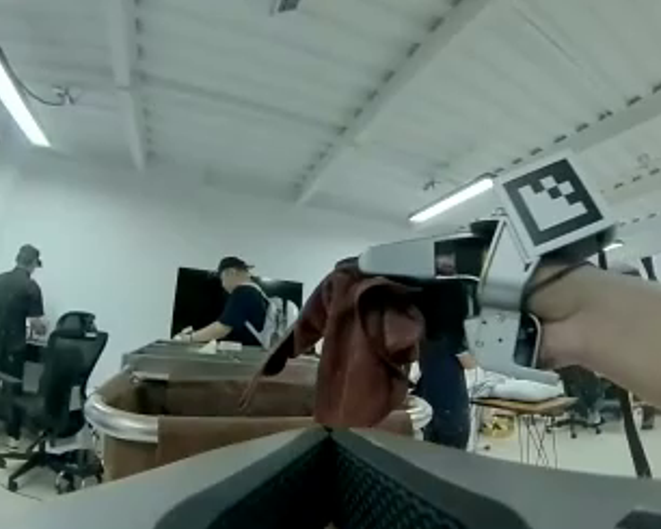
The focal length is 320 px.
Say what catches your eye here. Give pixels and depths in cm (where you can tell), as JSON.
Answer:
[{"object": "cloth", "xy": [359, 340], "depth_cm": 23.4}, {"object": "cart", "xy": [189, 417]}]

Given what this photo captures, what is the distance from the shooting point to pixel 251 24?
1.752 metres

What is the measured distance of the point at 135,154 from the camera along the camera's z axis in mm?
2846

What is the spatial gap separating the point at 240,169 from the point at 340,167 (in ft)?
3.745

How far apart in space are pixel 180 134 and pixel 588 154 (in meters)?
4.008

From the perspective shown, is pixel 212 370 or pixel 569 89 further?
pixel 569 89

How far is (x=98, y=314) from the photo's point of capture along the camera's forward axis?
8.931 ft

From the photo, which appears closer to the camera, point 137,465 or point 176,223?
point 137,465

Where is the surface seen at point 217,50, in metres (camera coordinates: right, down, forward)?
(-0.781, -1.473, 1.947)

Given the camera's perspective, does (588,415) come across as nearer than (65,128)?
No

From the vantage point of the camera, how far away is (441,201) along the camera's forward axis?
3.424 meters

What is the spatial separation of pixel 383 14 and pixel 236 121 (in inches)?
62.82

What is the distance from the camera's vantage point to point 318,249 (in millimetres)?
3944

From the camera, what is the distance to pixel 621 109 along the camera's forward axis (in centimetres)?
202.0

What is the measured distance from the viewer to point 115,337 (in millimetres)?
2764

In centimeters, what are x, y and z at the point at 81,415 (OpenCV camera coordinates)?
(-162.1, 97.9, 170.3)

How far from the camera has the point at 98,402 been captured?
0.281 metres
